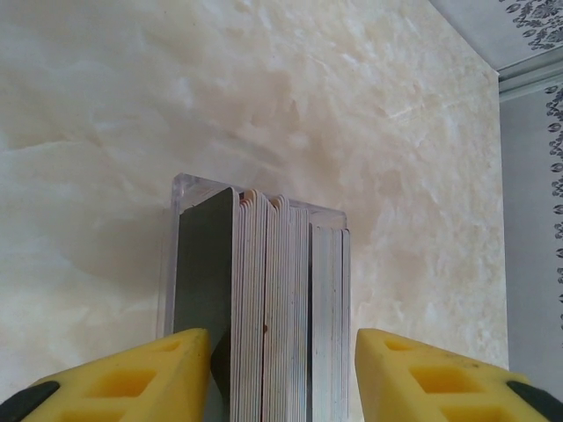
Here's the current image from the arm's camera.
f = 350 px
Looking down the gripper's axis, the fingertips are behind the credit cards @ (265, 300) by 0.6 in.
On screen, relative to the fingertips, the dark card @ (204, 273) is higher.
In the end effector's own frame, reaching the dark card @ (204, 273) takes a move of 1.0 in left, 0.2 in up and 1.0 in forward.
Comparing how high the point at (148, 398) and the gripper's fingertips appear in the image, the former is lower.
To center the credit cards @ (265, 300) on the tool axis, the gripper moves 0.2 in left and 0.2 in up.
